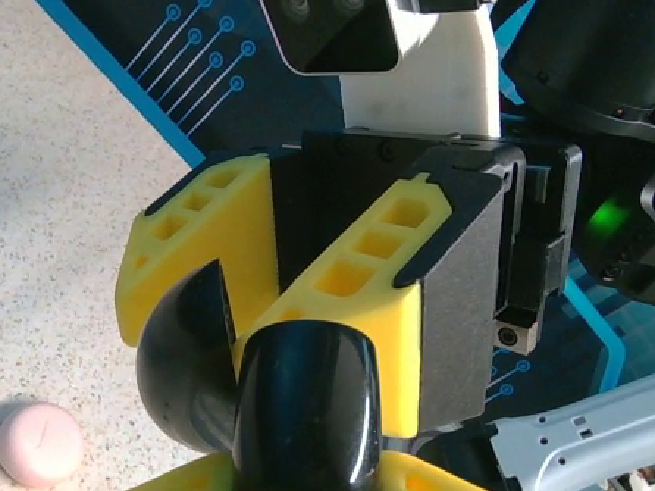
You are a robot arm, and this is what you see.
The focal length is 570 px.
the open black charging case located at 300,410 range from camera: 69 mm
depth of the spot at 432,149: 146 mm
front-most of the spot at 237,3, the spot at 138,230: the spot at 138,230
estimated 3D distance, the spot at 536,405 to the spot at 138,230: 733 mm
